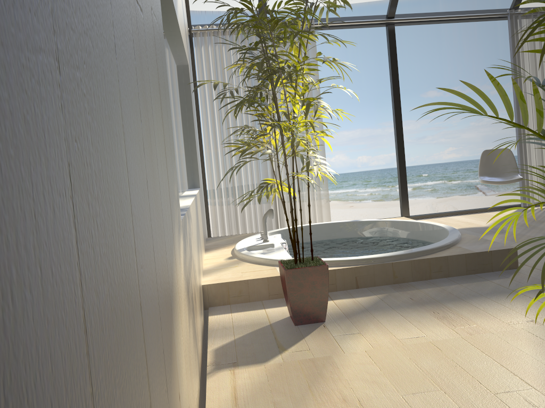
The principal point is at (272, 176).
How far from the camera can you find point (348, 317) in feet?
7.15

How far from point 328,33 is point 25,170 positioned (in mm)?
15649

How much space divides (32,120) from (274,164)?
4362 millimetres

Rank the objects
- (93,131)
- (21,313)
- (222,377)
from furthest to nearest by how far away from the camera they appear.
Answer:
(222,377) → (93,131) → (21,313)

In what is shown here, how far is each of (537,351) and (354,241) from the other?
2262 millimetres

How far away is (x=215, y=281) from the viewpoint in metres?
2.56

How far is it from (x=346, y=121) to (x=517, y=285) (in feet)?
42.8

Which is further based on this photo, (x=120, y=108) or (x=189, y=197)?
(x=189, y=197)

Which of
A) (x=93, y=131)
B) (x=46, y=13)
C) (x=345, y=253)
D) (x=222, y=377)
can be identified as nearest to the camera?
(x=46, y=13)

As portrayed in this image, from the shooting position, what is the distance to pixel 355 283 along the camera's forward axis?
8.60ft

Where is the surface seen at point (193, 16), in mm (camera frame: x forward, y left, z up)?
(14411, 2401, 4890)

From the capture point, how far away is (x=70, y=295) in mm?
363

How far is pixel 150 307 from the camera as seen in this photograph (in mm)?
742

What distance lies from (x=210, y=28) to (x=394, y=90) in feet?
6.45

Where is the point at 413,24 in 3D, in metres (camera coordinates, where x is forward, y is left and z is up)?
(4.96, -1.49, 1.59)

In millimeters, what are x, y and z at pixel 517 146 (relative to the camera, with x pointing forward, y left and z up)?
(4959, -2580, 310)

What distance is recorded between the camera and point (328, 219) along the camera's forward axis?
15.5 feet

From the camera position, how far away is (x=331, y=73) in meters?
15.2

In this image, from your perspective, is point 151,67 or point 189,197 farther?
point 189,197

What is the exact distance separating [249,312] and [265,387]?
80 cm

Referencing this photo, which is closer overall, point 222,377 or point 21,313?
point 21,313

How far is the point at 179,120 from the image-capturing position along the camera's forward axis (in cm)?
267

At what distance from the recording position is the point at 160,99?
1217 mm
